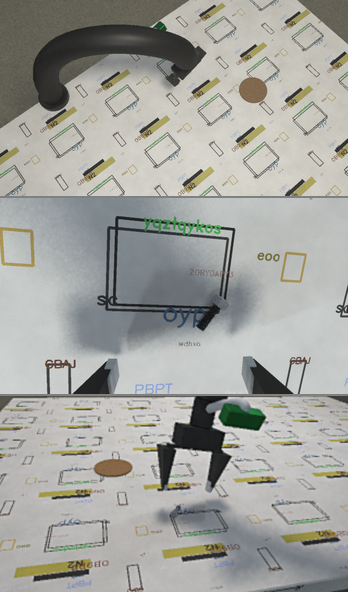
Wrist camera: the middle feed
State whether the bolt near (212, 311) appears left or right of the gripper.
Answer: right
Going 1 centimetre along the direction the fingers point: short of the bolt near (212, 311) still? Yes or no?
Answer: yes
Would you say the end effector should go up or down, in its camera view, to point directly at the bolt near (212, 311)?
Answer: up
